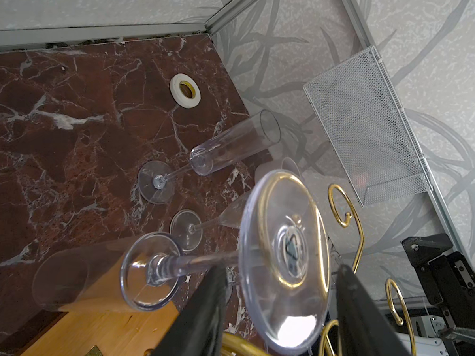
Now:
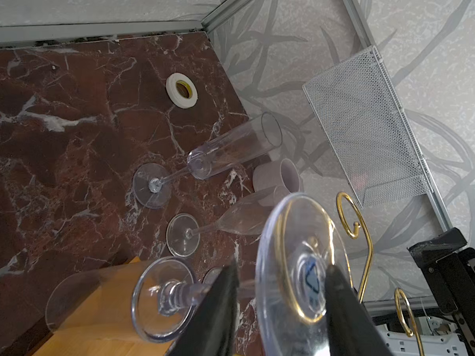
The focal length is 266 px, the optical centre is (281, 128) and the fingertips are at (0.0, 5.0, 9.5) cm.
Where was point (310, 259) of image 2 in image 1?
[290, 230]
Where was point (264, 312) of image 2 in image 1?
[247, 278]
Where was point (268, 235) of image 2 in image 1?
[250, 209]
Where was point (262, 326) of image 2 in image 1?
[245, 290]
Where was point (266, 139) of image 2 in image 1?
[265, 136]
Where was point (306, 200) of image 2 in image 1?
[289, 179]
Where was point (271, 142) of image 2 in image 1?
[270, 139]
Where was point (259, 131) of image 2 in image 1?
[258, 128]
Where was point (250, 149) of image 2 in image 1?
[250, 146]
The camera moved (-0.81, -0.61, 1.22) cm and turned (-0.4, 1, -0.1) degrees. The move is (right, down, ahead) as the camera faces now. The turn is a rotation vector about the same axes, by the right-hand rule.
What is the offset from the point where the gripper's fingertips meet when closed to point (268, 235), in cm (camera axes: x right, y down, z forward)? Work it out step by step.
Same point in image 1: (250, 209)
Lens distortion: small
Without the rotation = (250, 209) rotated by (0.4, -1, 0.1) degrees = (245, 207)
Shift in y = 207 - 235 = -28 px
Pixels from centre = 207 - 128 = 79 px
Depth = (focal length * move down - pixels from centre * move ahead) / shift = (266 * (-0.61) - 79 * 1.22) / (-28) = (-162.26 - 96.38) / (-28) = -258.64 / (-28) = 9.2 cm
Right of the camera ≈ -0.5 cm
Down from the camera ≈ 3.5 cm
From the fingertips = (right, down, depth) - fingertips = (-0.5, 3.5, 9.2) - (0.0, 5.0, 9.5) = (-0.5, -1.5, -0.3) cm
Would the fingertips close on that exact spot? maybe
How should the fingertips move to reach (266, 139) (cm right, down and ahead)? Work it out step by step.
Same point in image 1: (265, 136)
Lens distortion: small
Without the rotation = (265, 136) rotated by (0.4, -1, 0.1) degrees = (260, 134)
Shift in x = 260 - 266 = -6 px, too small to triangulate
Depth by eye ≈ 32.7 cm
Right of the camera = (x - centre x) * depth / focal length = (266 - 281) * 32.7 / 266 = -1.8 cm
Down from the camera = (y - centre y) * depth / focal length = (139 - 128) * 32.7 / 266 = 1.4 cm
From the fingertips = (right, down, depth) - fingertips = (-1.8, 1.4, 32.7) - (0.0, 5.0, 9.5) = (-1.8, -3.6, 23.2) cm
Would the fingertips close on that exact spot? no
